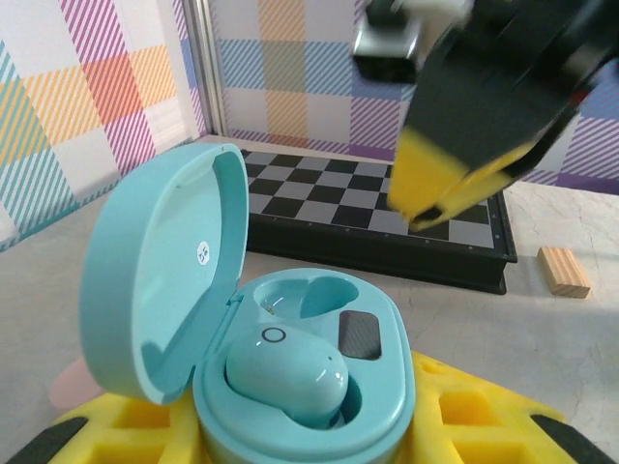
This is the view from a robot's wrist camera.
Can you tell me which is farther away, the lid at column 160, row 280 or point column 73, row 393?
point column 73, row 393
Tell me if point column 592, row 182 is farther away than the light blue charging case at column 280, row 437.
yes
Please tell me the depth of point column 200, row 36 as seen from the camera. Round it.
roughly 70 cm
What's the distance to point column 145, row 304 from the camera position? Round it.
roughly 6 cm
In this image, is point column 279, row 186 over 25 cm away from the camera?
yes
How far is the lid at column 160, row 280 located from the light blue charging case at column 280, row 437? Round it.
roughly 4 cm
